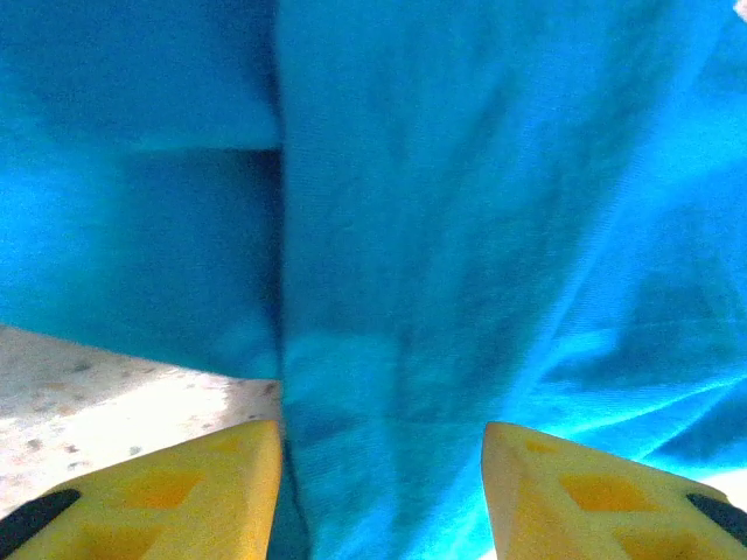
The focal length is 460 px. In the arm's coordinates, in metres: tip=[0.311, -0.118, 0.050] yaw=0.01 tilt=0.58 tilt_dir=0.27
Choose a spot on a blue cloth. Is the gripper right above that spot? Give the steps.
Blue cloth: at (447, 216)
Spot straight below the gripper: (327, 390)
Gap right in the image ≈ 0.030 m
Gap up in the image ≈ 0.041 m
Image right, in the arm's axes = (cos(yaw), sin(yaw)) = (cos(0.01), sin(0.01)) = (1.000, 0.010)
Image up, in the arm's axes = (-sin(yaw), cos(yaw)) = (-0.010, 1.000)
Move = gap right × image right + gap up × image up = 0.030 × (1.000, 0.010) + 0.041 × (-0.010, 1.000) = (0.030, 0.041) m
New position = tip + move = (0.311, -0.118) + (0.030, 0.041) = (0.341, -0.077) m
Length of the move = √(0.030² + 0.041²) = 0.051 m
Lined up (within 0.02 m)? 0.051 ≥ 0.02, so no
